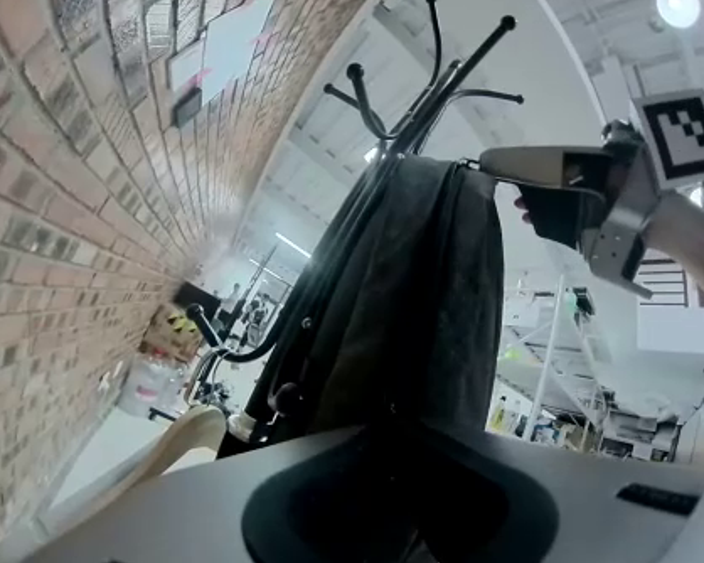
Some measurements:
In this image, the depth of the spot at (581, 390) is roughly 1861 millimetres.
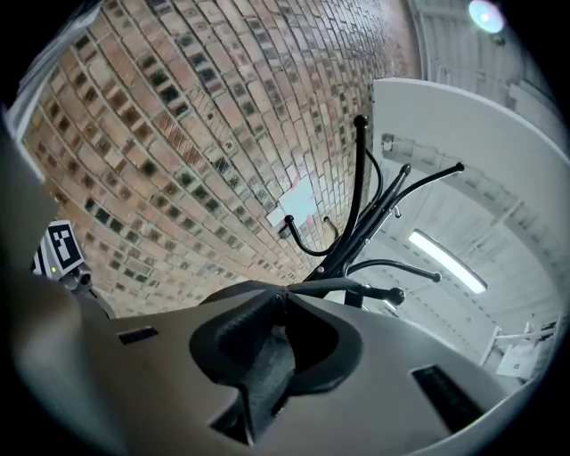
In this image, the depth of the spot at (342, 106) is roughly 544 millimetres.
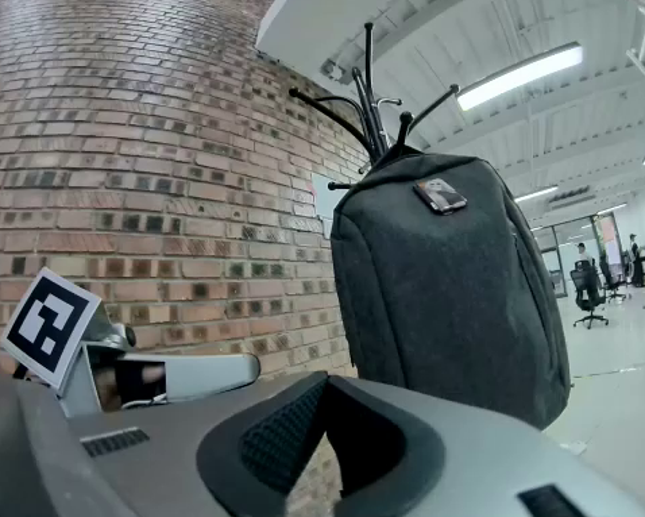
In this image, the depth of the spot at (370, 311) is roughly 202 millimetres.
